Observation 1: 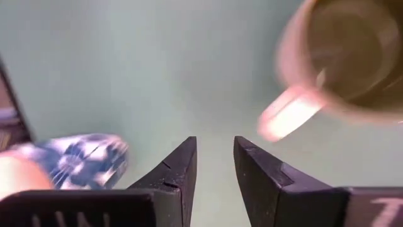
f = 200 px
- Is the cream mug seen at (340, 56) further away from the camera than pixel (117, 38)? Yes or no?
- No.
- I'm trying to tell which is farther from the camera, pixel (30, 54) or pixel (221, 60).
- Pixel (30, 54).
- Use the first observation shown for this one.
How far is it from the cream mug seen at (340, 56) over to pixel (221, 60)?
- Approx. 10.8 cm.
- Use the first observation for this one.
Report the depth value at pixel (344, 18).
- Approx. 17.6 cm.
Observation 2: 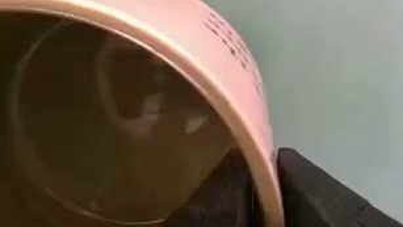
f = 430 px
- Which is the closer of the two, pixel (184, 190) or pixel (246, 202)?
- Pixel (246, 202).
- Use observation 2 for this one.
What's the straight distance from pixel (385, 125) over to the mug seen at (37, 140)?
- Approx. 13.3 cm.
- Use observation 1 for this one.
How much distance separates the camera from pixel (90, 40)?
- Approx. 24.9 cm.
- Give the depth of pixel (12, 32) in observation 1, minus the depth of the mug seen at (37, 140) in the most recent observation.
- 13.4 cm.
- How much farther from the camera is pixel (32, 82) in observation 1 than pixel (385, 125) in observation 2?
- 11.1 cm.
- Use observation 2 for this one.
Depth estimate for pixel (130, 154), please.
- Approx. 14.7 cm.
